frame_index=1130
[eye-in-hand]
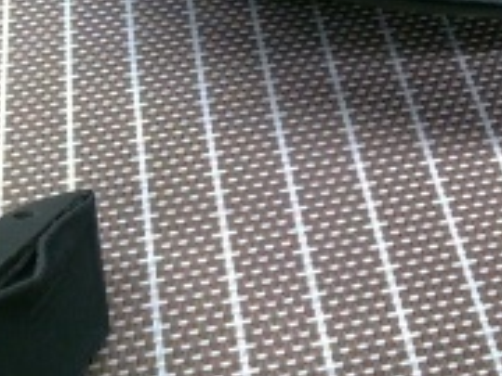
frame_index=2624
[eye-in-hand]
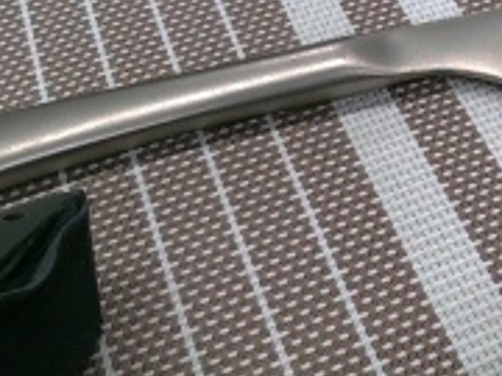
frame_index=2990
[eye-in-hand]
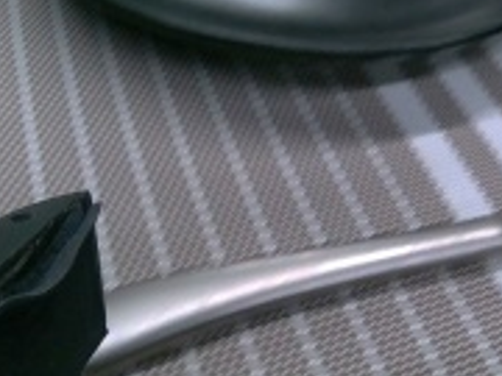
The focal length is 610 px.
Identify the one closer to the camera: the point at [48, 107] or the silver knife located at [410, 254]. silver knife located at [410, 254]
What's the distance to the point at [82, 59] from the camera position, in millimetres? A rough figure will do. 197
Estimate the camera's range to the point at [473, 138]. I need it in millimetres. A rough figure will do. 175
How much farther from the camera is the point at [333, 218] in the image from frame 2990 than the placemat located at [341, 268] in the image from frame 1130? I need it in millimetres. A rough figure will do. 58
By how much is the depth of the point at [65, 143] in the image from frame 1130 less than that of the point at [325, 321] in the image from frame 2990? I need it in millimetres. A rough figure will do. 23
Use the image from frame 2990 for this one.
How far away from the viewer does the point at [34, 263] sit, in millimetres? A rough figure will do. 78
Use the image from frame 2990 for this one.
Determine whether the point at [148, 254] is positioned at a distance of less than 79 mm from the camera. No.
